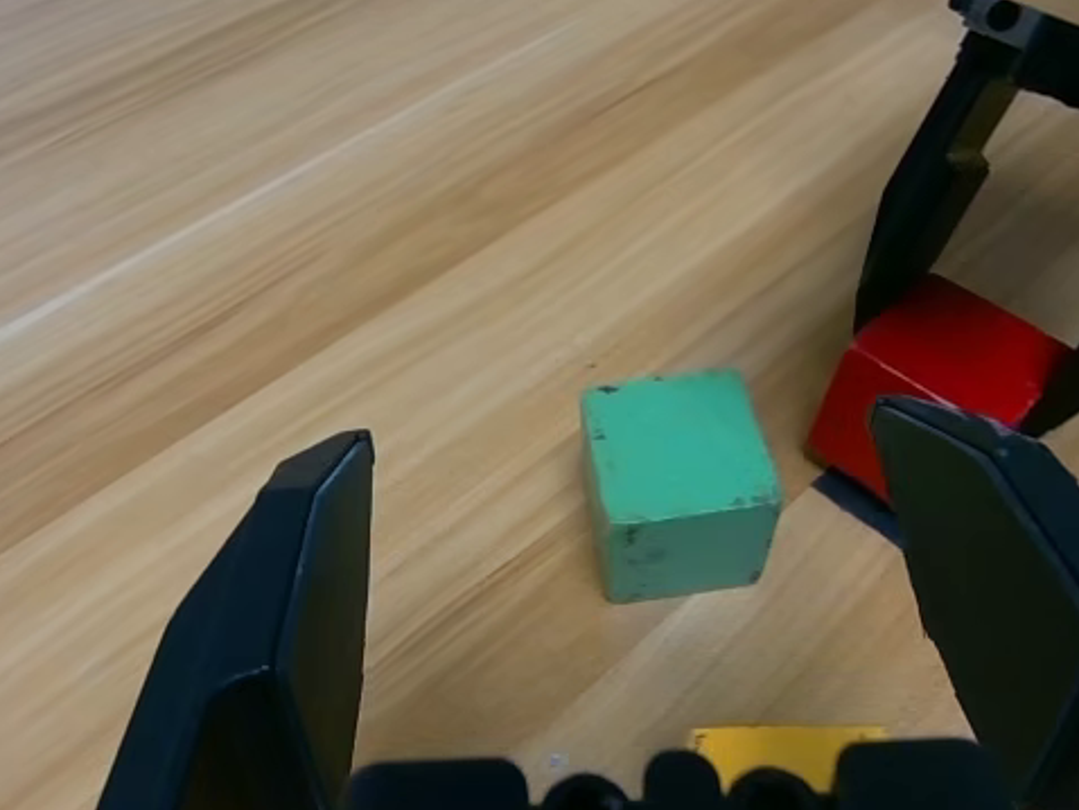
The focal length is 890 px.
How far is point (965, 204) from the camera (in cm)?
22.5
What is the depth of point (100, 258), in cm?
32.1
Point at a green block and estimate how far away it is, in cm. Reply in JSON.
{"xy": [678, 483], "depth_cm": 20.2}
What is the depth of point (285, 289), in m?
0.31
